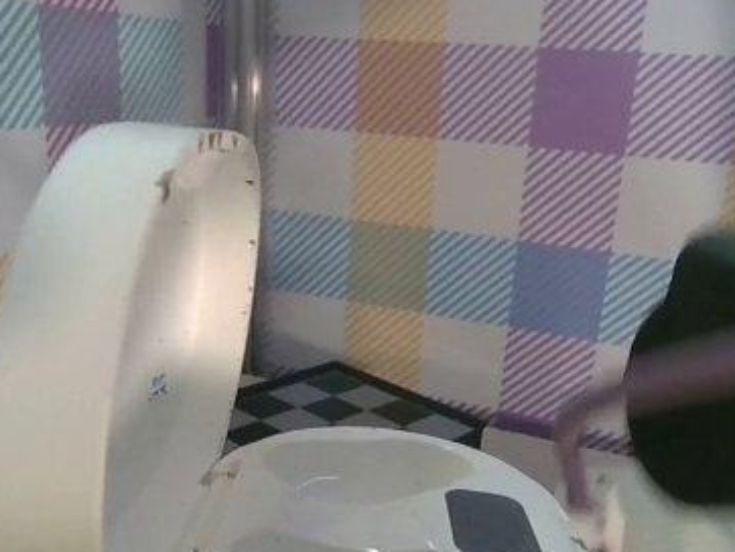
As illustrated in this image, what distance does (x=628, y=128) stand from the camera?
0.716 m

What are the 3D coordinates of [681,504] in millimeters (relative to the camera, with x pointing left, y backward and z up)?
(-78, -193, -57)

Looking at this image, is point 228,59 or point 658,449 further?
point 228,59

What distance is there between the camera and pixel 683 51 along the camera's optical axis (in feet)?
2.255

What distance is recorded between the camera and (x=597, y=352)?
2.504 feet

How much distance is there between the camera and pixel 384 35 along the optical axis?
2.578 ft

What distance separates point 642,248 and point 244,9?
0.446 metres

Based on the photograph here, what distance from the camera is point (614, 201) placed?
732 millimetres

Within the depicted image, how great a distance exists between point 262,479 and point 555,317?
28.41 inches

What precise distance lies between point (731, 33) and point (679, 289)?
1.834 feet

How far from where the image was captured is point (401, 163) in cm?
80.5

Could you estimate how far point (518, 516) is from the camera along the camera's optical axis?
77 millimetres

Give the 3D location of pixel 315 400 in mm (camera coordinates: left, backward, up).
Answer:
(43, -668, -106)

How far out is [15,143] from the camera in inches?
23.28

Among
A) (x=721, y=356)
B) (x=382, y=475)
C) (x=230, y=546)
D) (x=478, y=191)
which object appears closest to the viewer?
(x=230, y=546)

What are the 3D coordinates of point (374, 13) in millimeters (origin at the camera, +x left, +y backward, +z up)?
(-7, -785, 251)

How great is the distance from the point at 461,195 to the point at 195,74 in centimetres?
28.3

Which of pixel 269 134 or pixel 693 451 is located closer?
pixel 693 451

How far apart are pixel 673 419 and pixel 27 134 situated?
1.766ft

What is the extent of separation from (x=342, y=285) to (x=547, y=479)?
319 mm

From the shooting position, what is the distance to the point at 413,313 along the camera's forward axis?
0.832m

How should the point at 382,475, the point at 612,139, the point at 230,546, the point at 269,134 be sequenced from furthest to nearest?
the point at 269,134
the point at 612,139
the point at 382,475
the point at 230,546

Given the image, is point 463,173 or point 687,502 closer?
point 687,502
